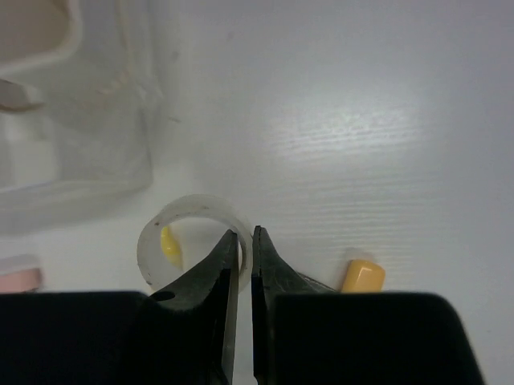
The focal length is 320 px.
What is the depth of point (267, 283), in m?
0.083
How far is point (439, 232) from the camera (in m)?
0.224
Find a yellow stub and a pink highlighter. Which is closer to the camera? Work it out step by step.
Yellow stub: pixel (365, 274), depth ≈ 21.4 cm
Pink highlighter: pixel (20, 272), depth ≈ 24.5 cm
Depths: 21.4 < 24.5
Closer to the camera: yellow stub
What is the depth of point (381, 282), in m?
0.216
